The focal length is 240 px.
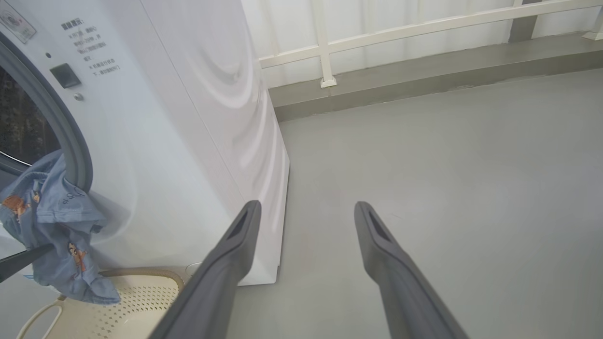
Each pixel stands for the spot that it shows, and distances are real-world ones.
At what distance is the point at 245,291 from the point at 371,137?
648 millimetres

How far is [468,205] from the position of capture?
0.54 metres

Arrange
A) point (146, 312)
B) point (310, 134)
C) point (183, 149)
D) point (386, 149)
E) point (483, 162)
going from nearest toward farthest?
point (183, 149) < point (146, 312) < point (483, 162) < point (386, 149) < point (310, 134)

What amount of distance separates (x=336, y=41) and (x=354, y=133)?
42.7 cm

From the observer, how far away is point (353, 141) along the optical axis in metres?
0.87

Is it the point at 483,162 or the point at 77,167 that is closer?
the point at 77,167

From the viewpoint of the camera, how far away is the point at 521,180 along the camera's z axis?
0.56 m

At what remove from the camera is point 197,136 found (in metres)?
0.29

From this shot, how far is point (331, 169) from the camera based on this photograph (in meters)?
0.77

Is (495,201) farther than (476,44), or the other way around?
(476,44)

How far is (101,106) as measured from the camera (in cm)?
25.5

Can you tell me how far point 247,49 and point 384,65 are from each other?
0.86 metres

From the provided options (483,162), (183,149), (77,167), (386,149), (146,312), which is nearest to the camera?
(183,149)

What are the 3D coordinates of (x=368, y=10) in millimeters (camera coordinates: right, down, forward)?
(270, -641, 995)

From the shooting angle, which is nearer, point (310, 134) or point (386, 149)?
point (386, 149)

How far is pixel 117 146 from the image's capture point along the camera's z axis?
28.5 centimetres

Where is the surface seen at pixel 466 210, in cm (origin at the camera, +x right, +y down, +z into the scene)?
(37.8, 9.4, 53.4)

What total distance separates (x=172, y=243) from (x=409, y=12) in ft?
3.87

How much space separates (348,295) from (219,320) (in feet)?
1.47

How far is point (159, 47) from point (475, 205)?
652mm

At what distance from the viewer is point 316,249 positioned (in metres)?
0.54

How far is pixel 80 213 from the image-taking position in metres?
0.32

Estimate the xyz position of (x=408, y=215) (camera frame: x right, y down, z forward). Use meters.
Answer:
(0.254, 0.109, 0.559)
